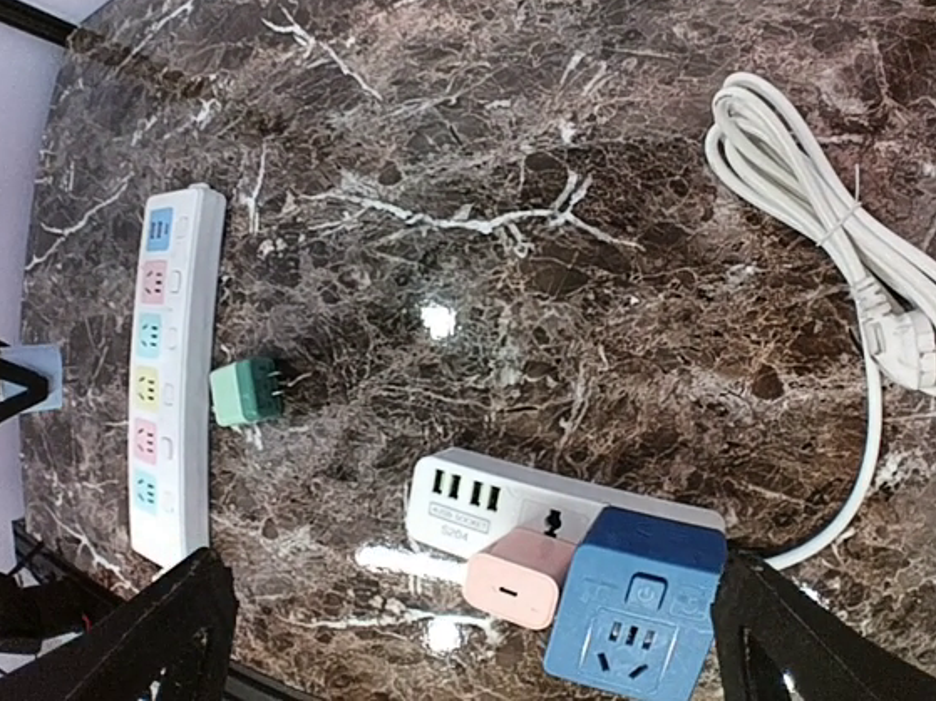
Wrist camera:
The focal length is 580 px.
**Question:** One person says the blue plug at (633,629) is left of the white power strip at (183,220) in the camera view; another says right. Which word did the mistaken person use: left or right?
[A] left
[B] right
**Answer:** A

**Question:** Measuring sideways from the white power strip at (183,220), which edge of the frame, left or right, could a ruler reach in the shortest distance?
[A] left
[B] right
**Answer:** A

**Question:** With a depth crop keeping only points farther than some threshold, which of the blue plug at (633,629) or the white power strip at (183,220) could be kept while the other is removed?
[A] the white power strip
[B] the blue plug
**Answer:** A

